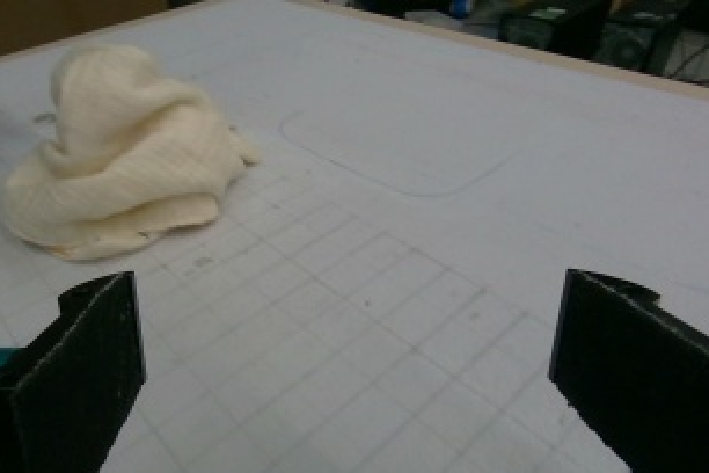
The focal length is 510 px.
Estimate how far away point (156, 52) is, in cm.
49.9
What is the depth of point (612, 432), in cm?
8.4
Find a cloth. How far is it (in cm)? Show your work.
Position in the image: (128, 179)
Edges: (85, 258), (173, 82)
Span in the image = sqrt((173 - 85)^2 + (258 - 82)^2) = 197 px
True span: about 9.9 cm
Distance = focal length * true span / span in the image = 510 * 9.9 / 197 = 25.6 cm
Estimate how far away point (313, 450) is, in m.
0.167
